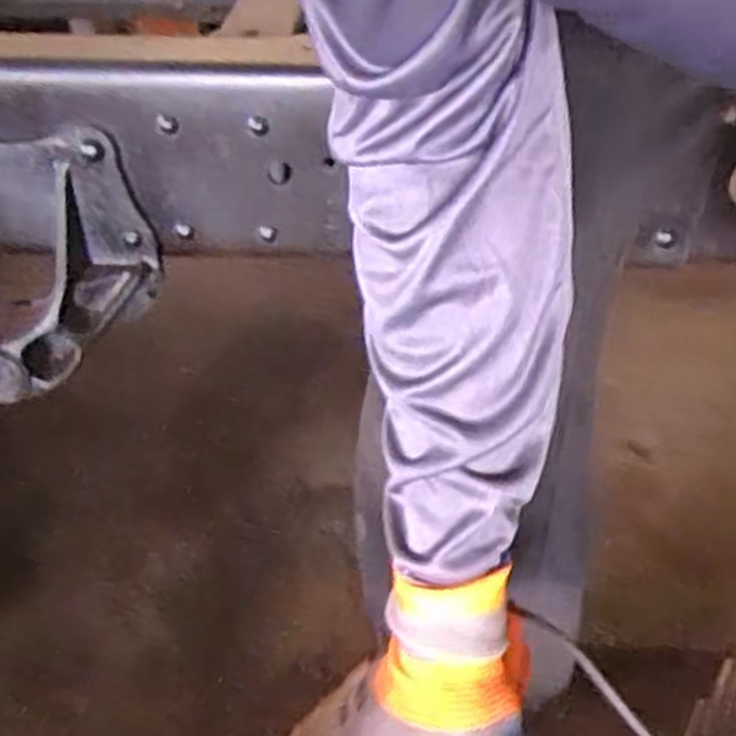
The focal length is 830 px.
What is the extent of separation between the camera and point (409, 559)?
1.197 ft

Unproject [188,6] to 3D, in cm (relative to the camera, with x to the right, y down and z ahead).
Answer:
(-31.6, -64.2, 147.7)

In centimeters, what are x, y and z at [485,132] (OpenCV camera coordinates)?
(4.7, -9.3, 32.3)

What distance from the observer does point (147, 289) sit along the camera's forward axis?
2.438 ft

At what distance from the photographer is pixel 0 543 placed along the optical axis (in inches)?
35.77

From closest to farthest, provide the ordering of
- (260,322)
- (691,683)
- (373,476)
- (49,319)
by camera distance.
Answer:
(373,476) → (49,319) → (691,683) → (260,322)

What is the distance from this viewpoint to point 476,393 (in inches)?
13.96

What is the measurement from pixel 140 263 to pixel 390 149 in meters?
0.450

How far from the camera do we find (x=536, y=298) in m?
0.352

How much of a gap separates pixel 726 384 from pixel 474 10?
3.020 feet

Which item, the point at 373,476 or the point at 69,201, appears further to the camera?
the point at 69,201

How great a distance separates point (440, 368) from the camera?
1.158 feet

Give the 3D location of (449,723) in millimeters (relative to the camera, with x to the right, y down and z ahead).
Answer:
(36, 152, 355)

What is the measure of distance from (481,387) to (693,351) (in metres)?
0.846

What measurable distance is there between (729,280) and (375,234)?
93.1 cm

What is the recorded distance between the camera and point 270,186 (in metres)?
0.700

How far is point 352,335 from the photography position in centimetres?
133.7

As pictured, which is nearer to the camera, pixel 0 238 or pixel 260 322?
pixel 0 238

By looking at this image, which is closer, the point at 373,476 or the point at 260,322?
the point at 373,476

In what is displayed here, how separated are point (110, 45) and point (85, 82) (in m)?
0.844

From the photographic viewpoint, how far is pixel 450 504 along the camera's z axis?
367mm

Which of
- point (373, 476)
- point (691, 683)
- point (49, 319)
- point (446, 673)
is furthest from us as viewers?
point (691, 683)

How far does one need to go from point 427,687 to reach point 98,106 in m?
0.531
